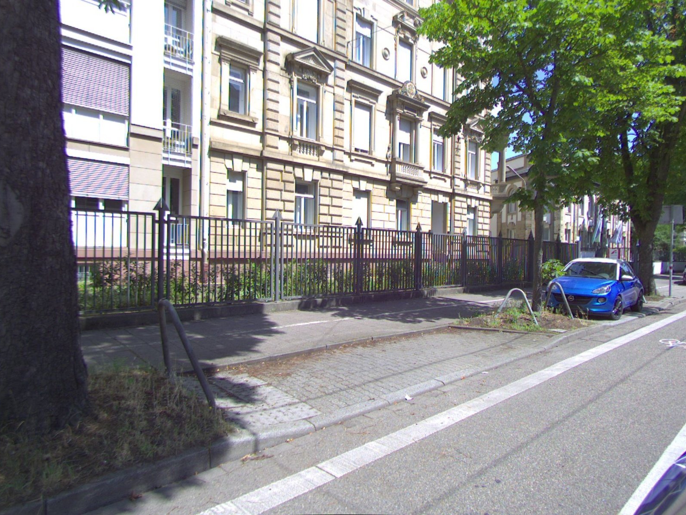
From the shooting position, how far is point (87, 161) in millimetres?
12175

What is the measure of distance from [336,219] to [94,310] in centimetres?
1191

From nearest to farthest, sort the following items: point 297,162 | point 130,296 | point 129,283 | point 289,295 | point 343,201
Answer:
1. point 129,283
2. point 130,296
3. point 289,295
4. point 297,162
5. point 343,201

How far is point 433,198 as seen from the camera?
23059 mm

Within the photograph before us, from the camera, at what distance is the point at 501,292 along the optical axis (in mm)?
14899

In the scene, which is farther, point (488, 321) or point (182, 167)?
point (182, 167)

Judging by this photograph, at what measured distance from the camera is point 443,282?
46.6 ft

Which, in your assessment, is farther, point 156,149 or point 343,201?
point 343,201

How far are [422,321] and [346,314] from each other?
5.39ft

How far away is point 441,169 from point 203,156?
14197 mm

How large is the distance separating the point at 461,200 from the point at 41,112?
77.5 ft

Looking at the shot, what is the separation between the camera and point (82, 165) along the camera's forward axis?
12.1m

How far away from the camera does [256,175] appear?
15.8 meters

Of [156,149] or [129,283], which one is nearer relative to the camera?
[129,283]

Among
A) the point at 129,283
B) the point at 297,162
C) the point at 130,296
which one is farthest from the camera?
the point at 297,162

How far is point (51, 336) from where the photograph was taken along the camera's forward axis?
6.44 meters

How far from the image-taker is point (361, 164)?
19.4 metres

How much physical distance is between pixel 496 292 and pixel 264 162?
9.47 metres

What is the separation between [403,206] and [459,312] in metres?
12.2

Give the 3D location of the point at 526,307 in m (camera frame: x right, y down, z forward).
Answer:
(4.04, 1.06, 9.36)

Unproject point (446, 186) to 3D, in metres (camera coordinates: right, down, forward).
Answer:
(5.75, -3.80, 23.58)

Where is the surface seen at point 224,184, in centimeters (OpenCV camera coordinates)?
(-417, -247, 1497)

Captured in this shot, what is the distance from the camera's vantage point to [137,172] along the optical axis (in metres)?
13.0
